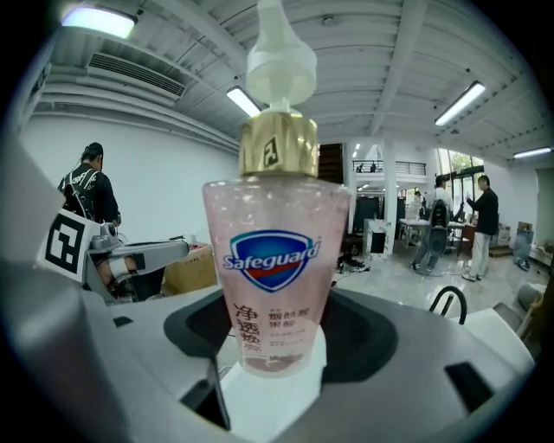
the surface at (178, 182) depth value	177.4 centimeters.
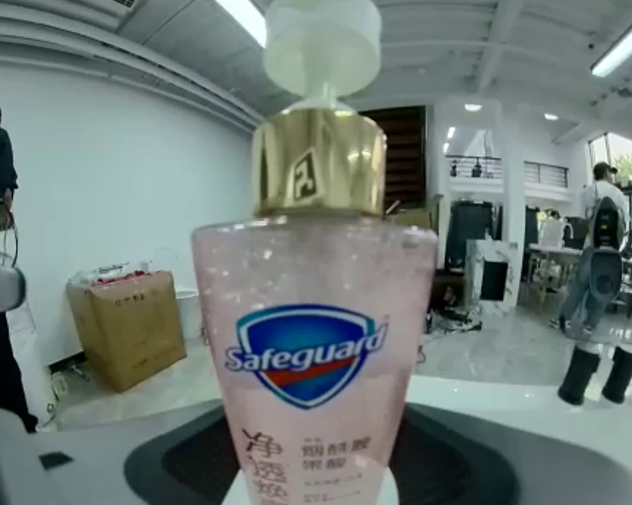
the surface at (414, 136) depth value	315.5 centimeters.
